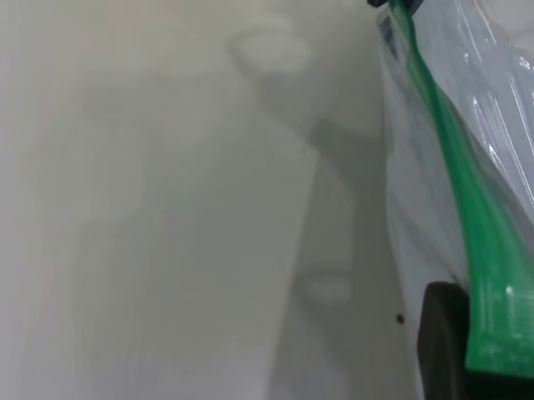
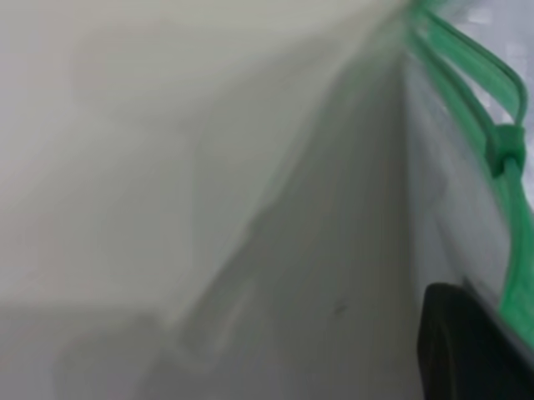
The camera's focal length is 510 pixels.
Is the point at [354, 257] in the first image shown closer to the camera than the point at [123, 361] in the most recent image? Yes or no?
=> no
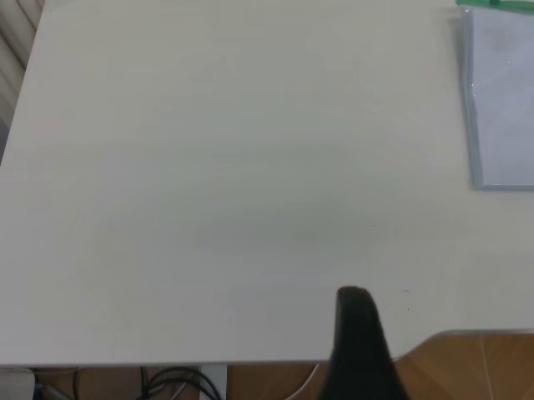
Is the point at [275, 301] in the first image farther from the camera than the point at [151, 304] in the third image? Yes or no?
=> no
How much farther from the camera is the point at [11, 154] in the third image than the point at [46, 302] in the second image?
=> 401 mm
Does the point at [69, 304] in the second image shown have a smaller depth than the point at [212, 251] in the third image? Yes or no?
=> yes
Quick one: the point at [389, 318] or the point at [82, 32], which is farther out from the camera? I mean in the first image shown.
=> the point at [82, 32]
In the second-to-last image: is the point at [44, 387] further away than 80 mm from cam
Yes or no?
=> yes
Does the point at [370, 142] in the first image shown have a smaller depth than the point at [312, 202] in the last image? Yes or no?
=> yes
